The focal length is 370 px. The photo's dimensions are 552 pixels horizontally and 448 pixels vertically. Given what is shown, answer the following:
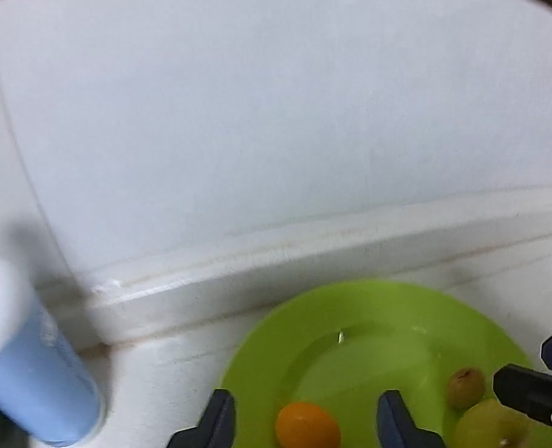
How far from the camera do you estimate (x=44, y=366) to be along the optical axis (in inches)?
5.86

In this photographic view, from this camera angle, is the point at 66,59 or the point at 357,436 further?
the point at 357,436

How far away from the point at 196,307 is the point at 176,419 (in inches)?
3.22

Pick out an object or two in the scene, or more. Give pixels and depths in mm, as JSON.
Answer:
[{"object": "green plate", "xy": [371, 317], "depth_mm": 255}, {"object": "yellow pear-like fruit", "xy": [490, 435], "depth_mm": 143}, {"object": "small brown fruit", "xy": [464, 387], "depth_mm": 194}]

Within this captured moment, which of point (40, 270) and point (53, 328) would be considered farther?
point (40, 270)

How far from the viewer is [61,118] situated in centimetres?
17.0

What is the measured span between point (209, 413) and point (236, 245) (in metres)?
0.165

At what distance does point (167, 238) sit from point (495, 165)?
0.276m

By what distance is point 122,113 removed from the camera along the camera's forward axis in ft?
0.599

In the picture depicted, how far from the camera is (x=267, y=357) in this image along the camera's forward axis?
8.86 inches

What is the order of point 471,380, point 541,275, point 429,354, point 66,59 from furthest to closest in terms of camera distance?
point 541,275
point 429,354
point 471,380
point 66,59

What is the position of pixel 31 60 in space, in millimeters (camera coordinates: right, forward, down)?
(-122, 146, -90)

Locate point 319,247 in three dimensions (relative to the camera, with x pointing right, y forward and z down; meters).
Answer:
(0.031, 0.270, 0.017)

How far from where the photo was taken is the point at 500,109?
25.3cm

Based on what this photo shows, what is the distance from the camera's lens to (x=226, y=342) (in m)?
0.256

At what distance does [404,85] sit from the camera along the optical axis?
0.729ft

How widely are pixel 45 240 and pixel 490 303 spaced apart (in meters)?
0.344

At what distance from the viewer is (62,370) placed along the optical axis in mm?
164
